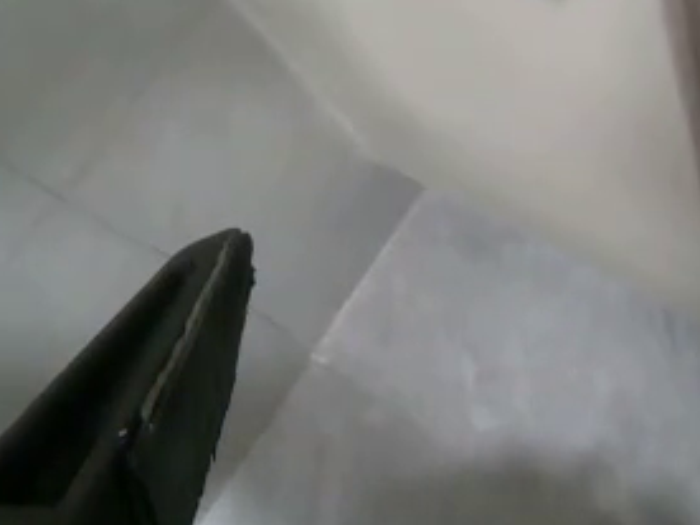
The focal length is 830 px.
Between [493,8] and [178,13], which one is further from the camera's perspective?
[178,13]

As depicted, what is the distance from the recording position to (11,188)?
65.7cm

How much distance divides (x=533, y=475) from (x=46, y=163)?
527mm

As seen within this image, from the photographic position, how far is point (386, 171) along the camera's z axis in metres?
0.931

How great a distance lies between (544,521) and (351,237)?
0.371 metres

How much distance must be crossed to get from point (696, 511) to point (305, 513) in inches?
16.84

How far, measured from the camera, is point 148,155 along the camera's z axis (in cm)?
72.1

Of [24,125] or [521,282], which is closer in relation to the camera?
[24,125]

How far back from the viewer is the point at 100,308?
2.509 ft

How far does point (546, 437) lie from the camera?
33.00 inches

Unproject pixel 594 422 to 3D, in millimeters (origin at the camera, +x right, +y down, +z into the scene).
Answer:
(251, 164, 818)

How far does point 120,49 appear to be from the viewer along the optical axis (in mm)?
651

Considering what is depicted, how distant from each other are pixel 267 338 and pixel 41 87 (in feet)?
1.249

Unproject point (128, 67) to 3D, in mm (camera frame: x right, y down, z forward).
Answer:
(-160, -146, 664)

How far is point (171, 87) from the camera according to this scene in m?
0.696

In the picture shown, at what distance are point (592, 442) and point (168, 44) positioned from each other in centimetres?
53.5

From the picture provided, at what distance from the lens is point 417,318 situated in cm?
96.2

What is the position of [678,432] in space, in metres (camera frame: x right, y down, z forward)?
(0.324, 0.169, 0.774)

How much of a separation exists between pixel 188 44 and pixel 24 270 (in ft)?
0.709

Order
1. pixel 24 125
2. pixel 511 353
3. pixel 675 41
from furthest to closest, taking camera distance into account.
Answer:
1. pixel 511 353
2. pixel 24 125
3. pixel 675 41

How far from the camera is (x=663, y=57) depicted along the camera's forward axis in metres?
0.318

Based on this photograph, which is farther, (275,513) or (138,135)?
(275,513)

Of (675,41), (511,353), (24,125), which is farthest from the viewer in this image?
(511,353)
